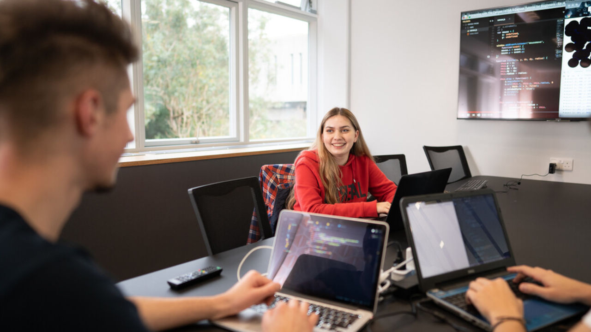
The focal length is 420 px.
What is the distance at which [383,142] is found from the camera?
4281 mm

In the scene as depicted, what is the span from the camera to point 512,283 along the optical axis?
108cm

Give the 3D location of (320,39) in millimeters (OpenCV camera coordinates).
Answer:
(275, -1406, 4641)

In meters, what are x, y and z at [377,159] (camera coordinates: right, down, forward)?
(0.56, -0.05, 2.84)

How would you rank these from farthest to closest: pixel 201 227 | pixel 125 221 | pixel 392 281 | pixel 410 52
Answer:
pixel 410 52 > pixel 125 221 > pixel 201 227 > pixel 392 281

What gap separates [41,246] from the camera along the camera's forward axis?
1.65 ft

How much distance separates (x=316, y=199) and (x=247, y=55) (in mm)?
2212

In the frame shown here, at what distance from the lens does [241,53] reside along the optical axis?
12.6 ft

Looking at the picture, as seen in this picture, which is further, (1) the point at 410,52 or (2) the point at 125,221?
(1) the point at 410,52

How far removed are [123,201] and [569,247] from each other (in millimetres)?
2437

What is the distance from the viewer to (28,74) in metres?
0.55

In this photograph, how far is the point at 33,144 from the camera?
1.81 ft

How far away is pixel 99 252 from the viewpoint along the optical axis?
2.64m

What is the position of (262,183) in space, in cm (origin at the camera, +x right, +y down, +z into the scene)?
(-19, 10, 244)

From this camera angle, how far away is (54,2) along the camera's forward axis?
574 mm

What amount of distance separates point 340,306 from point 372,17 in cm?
379

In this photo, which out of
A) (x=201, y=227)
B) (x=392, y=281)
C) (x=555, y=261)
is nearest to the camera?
(x=392, y=281)

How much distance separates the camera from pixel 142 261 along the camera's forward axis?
289 centimetres

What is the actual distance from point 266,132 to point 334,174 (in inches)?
80.0

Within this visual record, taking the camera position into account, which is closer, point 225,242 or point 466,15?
point 225,242

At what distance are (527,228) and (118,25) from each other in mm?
1744

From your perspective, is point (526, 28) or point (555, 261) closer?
point (555, 261)

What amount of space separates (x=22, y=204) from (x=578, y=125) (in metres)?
3.63
